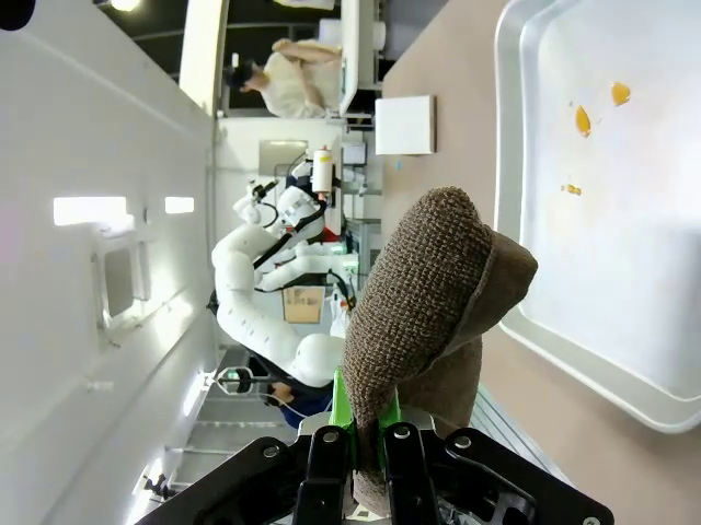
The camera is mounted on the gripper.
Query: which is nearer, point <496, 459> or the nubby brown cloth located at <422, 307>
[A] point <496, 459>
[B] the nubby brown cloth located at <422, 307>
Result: [A]
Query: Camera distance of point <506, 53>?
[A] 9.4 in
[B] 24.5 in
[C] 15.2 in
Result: [C]
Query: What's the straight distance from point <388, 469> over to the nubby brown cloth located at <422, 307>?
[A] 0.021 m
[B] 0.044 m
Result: [B]
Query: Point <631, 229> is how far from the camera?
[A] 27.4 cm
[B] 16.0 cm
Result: [A]
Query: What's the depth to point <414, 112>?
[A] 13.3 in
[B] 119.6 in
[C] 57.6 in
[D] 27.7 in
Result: [D]
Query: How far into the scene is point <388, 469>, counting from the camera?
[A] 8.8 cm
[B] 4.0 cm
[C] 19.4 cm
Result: [A]
